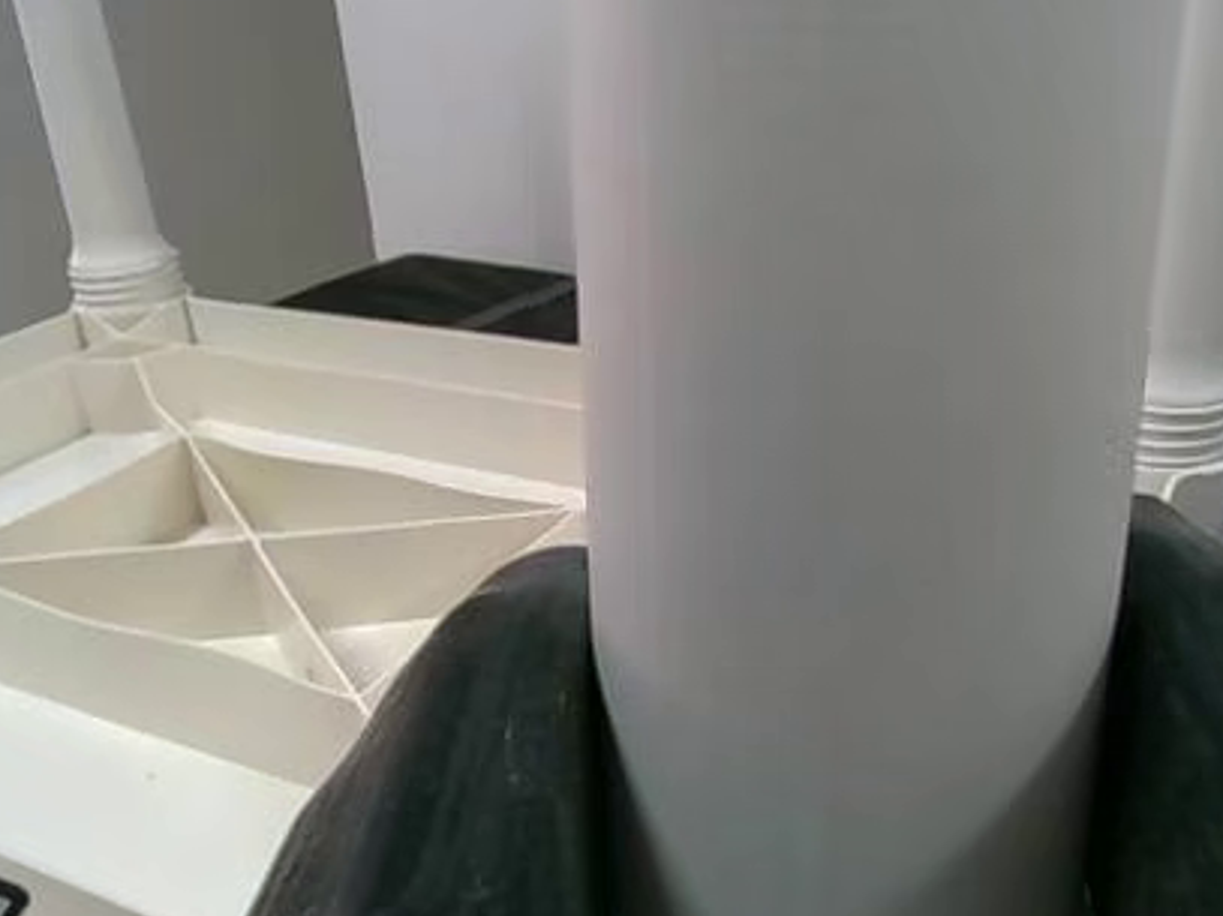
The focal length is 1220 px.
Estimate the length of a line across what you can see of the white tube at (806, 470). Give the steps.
Actual span ≈ 3.0 cm
Opposite edges: (590, 462), (1128, 482)
Span in pixels = √((1128 - 590)² + (482 - 462)²) = 538 px
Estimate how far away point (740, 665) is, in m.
0.065
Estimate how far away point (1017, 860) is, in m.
0.070
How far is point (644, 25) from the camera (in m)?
0.061
